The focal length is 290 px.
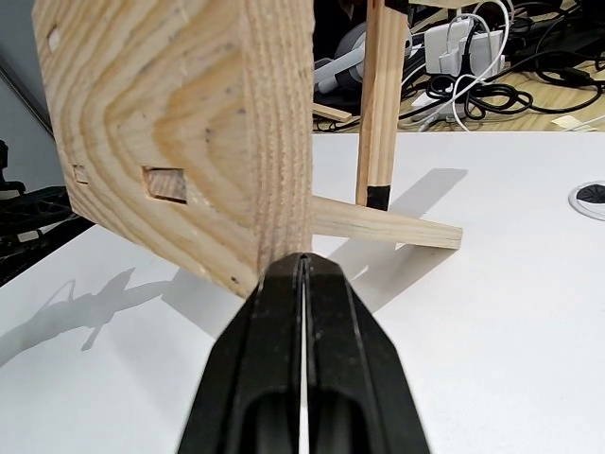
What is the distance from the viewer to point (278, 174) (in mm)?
96

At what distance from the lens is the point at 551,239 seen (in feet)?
0.754

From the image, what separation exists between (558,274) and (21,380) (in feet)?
1.819

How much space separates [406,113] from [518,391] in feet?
1.445

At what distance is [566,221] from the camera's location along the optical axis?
0.777 ft

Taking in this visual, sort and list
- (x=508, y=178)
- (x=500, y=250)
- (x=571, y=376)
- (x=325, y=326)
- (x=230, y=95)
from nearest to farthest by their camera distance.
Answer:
(x=325, y=326)
(x=230, y=95)
(x=571, y=376)
(x=500, y=250)
(x=508, y=178)

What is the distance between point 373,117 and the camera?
181 millimetres

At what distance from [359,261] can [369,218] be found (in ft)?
0.410

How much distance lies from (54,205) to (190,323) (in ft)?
0.535

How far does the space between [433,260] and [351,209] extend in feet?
0.457

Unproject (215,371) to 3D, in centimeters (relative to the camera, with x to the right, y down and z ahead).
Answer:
(-1.8, 2.7, 6.0)

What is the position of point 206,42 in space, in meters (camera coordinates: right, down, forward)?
(-0.029, -0.062, 0.088)

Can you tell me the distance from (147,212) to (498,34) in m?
0.551

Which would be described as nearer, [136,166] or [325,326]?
[325,326]

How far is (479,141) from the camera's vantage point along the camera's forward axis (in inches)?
14.22

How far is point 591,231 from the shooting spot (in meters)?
0.223

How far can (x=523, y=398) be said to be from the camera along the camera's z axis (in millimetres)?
165

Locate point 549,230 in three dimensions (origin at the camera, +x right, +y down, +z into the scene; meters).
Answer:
(0.204, -0.011, 0.237)

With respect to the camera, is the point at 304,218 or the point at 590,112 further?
the point at 590,112

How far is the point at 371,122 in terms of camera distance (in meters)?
0.183

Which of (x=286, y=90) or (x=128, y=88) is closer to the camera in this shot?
(x=286, y=90)

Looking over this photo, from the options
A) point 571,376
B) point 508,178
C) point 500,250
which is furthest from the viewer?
point 508,178

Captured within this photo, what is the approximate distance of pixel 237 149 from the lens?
0.299ft
